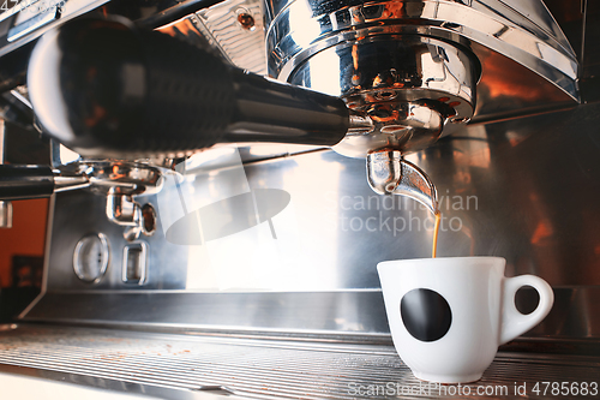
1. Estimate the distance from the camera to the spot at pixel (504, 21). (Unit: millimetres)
292
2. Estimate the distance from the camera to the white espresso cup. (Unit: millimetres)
311
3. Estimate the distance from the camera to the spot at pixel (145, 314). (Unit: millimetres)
543
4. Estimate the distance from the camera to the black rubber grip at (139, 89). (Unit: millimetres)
203
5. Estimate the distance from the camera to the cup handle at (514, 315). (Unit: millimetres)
320
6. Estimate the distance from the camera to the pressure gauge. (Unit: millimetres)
610
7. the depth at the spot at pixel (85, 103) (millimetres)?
204
